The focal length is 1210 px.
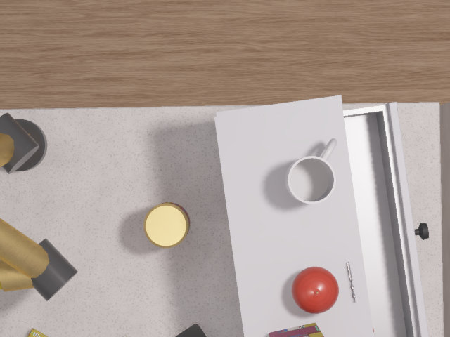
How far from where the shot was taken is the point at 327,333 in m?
1.836

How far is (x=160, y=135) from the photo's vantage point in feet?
6.902

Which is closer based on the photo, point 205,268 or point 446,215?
point 205,268

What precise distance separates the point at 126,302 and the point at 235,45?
3.597 ft

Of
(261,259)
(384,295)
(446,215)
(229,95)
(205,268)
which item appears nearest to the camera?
(261,259)

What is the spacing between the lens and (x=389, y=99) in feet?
9.954

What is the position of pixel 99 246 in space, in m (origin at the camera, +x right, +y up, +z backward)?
(-0.217, -0.135, -2.102)

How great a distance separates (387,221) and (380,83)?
1122mm

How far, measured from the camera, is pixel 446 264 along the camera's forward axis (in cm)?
234.8

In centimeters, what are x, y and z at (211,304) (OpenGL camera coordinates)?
(-2.4, -23.6, -210.2)

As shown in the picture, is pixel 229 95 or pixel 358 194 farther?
pixel 229 95

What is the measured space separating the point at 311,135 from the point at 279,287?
0.236 metres

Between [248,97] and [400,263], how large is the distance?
46.73 inches

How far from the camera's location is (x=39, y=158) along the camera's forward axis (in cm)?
206.9

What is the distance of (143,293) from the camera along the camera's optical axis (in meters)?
2.102

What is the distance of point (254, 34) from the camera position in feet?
9.958

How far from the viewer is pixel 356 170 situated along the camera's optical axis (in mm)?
1961
